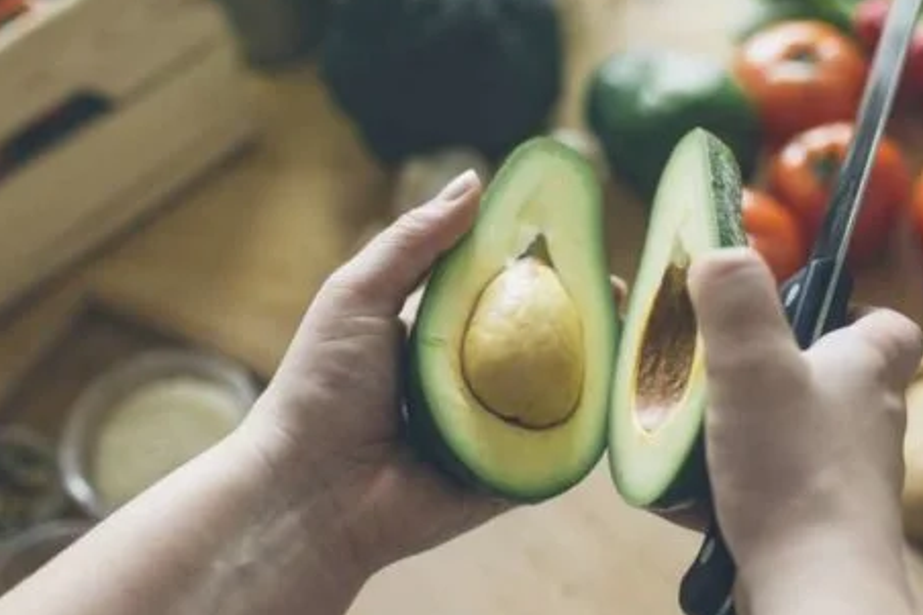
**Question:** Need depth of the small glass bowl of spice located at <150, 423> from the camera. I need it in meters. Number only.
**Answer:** 0.940

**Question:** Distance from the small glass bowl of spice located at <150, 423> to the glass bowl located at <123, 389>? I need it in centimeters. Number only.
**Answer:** 2.8

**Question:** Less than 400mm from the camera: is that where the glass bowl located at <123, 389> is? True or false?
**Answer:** False

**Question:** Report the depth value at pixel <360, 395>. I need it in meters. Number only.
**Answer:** 0.773

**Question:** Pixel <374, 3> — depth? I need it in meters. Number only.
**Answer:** 0.987

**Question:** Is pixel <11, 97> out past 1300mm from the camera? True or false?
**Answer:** False

